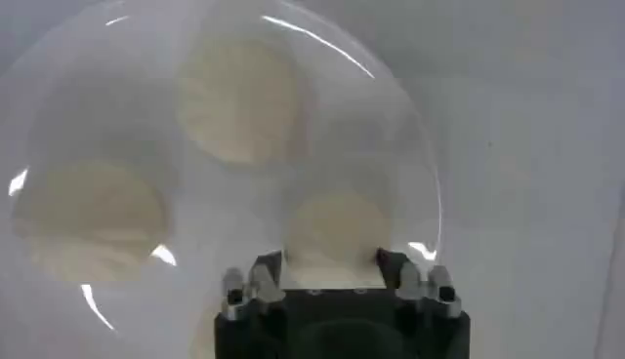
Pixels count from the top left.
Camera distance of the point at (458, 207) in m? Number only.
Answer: 0.259
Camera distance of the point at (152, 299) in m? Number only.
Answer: 0.224
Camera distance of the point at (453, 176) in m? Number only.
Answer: 0.255
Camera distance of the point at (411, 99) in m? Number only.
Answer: 0.244
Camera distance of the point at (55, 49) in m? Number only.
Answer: 0.185
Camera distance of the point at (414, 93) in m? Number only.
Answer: 0.244
